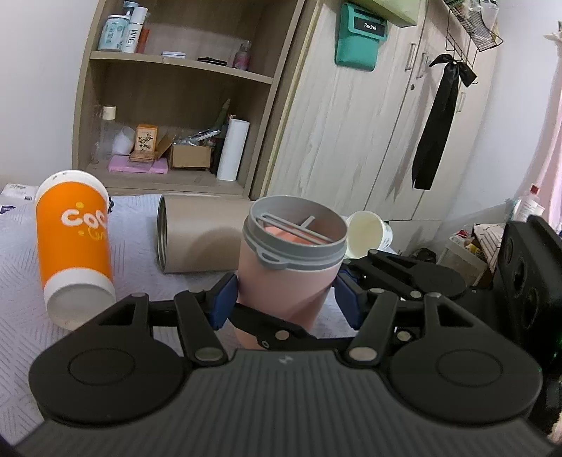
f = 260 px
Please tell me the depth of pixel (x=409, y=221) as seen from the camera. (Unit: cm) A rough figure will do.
112 cm
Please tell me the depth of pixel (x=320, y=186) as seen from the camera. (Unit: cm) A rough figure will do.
76 cm
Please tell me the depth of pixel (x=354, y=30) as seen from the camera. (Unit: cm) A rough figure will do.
50 cm
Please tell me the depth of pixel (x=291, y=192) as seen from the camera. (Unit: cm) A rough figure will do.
72 cm
